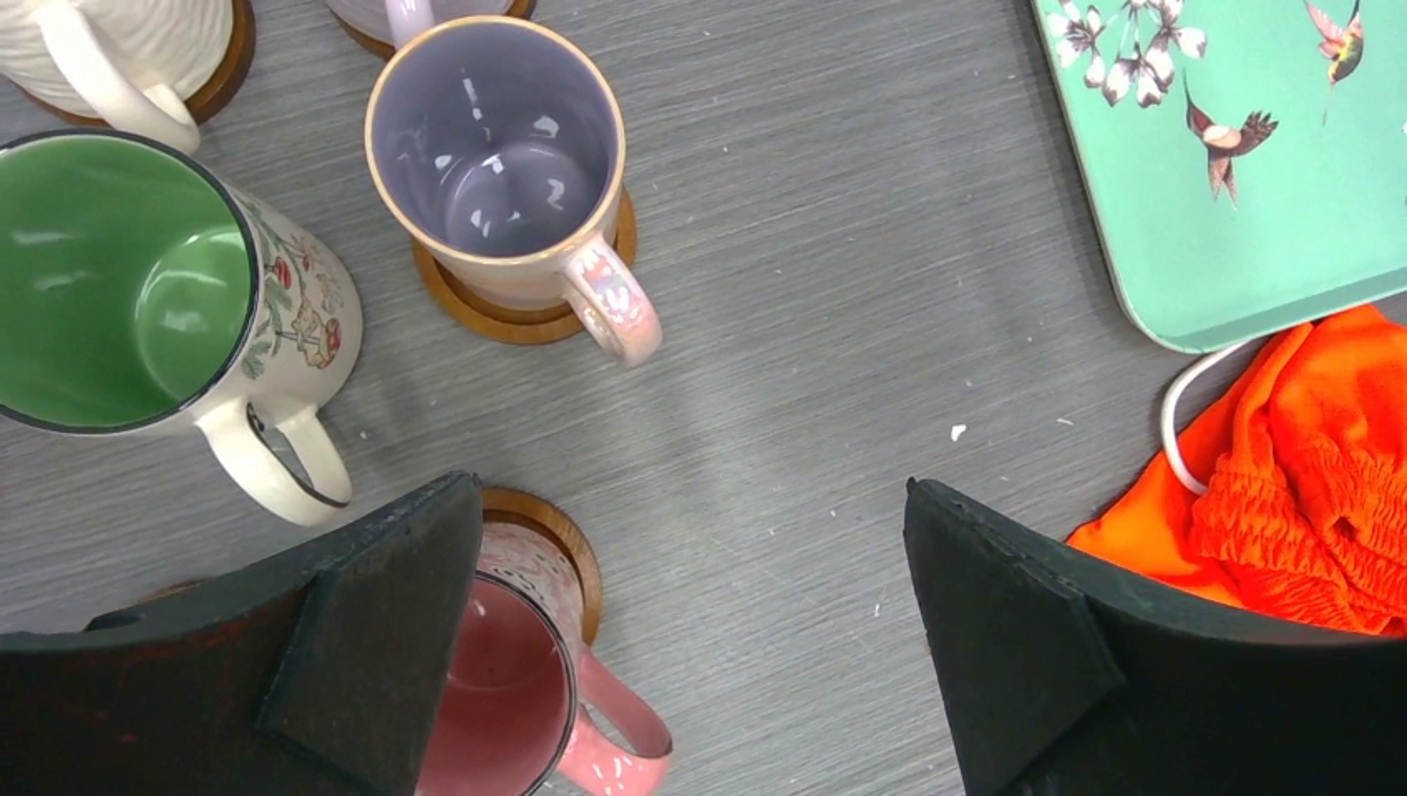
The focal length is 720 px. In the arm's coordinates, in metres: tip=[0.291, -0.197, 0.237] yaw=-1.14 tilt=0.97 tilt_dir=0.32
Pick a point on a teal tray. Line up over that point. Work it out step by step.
Teal tray: pixel (1253, 223)
Spot straight below the gripper: (633, 475)
Error right in the picture ≈ 0.362 m
Error up in the picture ≈ 0.145 m
Picture right, in the arm's axes = (cos(yaw), sin(yaw)) = (cos(-1.14), sin(-1.14)) = (0.418, -0.909)
Picture up, in the arm's axes = (-sin(yaw), cos(yaw)) = (0.909, 0.418)
Move = error right × picture right + error up × picture up = 0.362 × (0.418, -0.909) + 0.145 × (0.909, 0.418) = (0.283, -0.268) m
Target = tip + move = (0.291, -0.197) + (0.283, -0.268) = (0.574, -0.465) m
Length of the move = √(0.283² + (-0.268)²) = 0.390 m
Lined up before the move (within 0.02 m)? 0.390 ≥ 0.02, so no
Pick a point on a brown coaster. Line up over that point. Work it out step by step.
Brown coaster: pixel (525, 327)
Spot straight below the gripper: (633, 475)
Error right in the picture ≈ -0.054 m
Error up in the picture ≈ 0.071 m
Picture right, in the arm's axes = (cos(yaw), sin(yaw)) = (cos(-1.14), sin(-1.14)) = (0.418, -0.909)
Picture up, in the arm's axes = (-sin(yaw), cos(yaw)) = (0.909, 0.418)
Move = error right × picture right + error up × picture up = -0.054 × (0.418, -0.909) + 0.071 × (0.909, 0.418) = (0.042, 0.079) m
Target = tip + move = (0.291, -0.197) + (0.042, 0.079) = (0.333, -0.118) m
Length of the move = √(0.042² + 0.079²) = 0.089 m
Lined up before the move (within 0.02 m)? 0.089 ≥ 0.02, so no
